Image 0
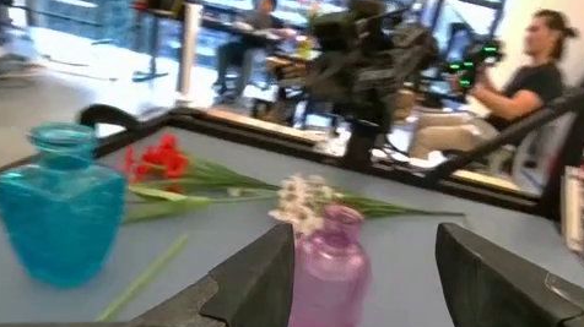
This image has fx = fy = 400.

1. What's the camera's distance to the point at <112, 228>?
Approx. 1 foot.
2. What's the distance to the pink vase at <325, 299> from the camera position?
Approx. 1 foot.
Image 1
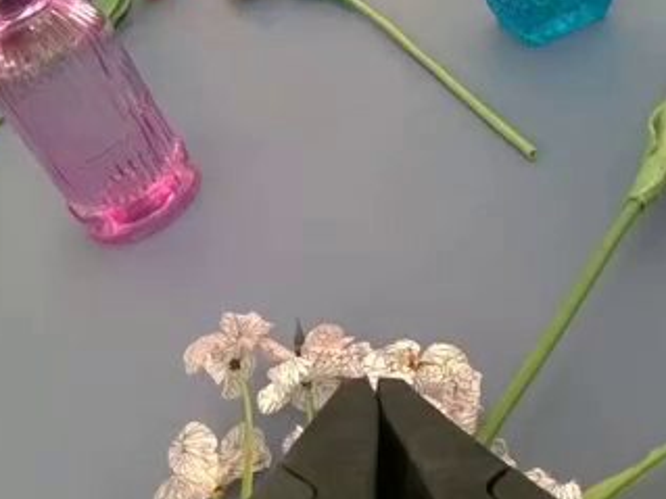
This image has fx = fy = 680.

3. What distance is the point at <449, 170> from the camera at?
Approx. 1 foot.
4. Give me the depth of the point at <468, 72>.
Approx. 1 foot.
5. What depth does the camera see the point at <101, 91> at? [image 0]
Approx. 12 feet.
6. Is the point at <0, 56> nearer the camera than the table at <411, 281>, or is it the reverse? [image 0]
The table at <411, 281>.
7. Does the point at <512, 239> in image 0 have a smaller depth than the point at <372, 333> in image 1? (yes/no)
No.
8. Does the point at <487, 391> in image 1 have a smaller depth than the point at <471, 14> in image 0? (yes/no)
Yes.
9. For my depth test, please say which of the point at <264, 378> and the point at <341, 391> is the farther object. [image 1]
The point at <264, 378>.
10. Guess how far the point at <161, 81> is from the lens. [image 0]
Approx. 14 feet.
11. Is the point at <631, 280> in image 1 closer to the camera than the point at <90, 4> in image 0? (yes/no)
Yes.
